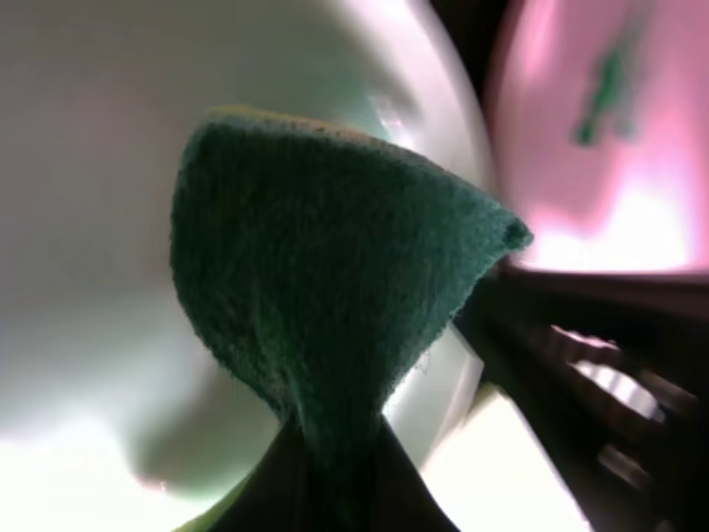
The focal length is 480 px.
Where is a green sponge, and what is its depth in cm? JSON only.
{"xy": [337, 241], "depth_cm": 7.9}
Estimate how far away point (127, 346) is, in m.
0.105
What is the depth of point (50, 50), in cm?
8.4
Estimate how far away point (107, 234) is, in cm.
9.7
